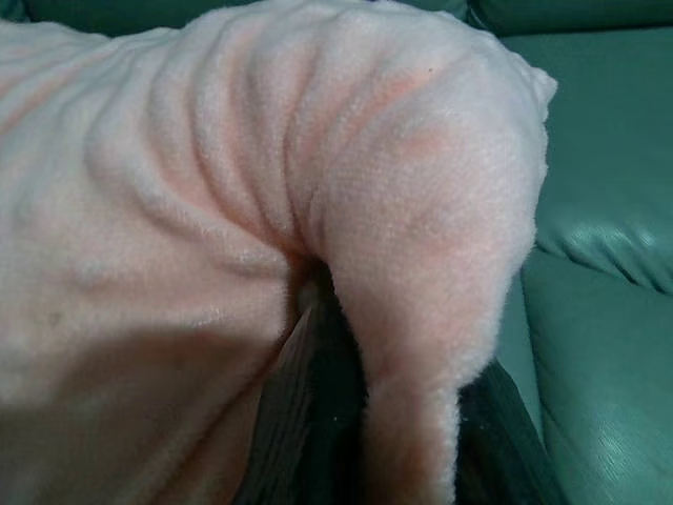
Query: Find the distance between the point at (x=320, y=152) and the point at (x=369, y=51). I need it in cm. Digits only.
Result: 2
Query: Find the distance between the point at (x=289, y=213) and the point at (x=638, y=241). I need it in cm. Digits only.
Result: 33
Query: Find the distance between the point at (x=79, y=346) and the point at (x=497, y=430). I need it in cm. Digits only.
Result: 9
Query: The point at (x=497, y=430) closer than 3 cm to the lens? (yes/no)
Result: No
